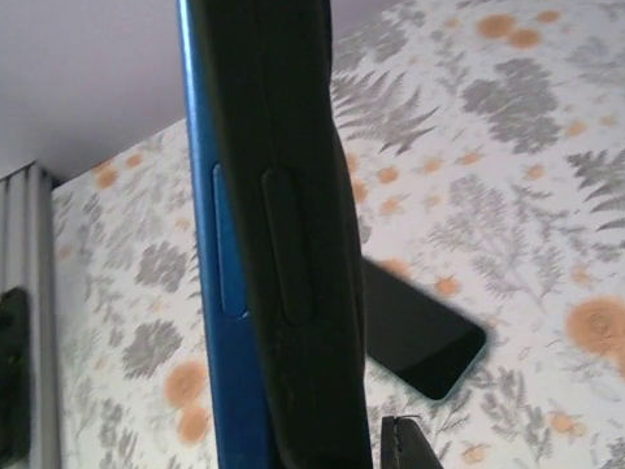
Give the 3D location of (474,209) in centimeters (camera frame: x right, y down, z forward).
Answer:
(14.2, -2.1, 47.8)

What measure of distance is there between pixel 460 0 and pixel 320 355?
67.2cm

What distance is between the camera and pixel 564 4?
22.88 inches

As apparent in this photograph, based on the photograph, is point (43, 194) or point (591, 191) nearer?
point (591, 191)

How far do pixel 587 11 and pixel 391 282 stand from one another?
36.4 cm

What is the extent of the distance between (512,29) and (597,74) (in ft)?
0.377

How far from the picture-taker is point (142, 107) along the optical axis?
0.755m

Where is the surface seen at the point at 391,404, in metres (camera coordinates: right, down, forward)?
(0.060, 0.128, 0.410)

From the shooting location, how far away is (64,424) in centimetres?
51.3

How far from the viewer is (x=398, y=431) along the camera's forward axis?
0.084 m

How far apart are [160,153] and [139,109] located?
109mm

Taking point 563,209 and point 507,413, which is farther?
point 563,209

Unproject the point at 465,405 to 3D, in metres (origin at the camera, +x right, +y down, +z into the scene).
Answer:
(0.110, 0.123, 0.388)

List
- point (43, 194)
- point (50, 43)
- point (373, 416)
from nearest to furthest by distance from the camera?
point (373, 416), point (50, 43), point (43, 194)

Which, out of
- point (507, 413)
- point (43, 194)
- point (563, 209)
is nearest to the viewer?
point (507, 413)

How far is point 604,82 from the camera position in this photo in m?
0.504

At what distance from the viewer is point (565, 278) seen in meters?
0.414

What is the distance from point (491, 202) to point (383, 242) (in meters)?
0.100

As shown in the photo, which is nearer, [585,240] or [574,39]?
[585,240]

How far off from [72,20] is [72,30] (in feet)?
0.040

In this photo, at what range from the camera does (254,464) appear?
0.228 feet

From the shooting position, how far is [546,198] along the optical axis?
0.458 m

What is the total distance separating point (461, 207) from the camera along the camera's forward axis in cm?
48.5
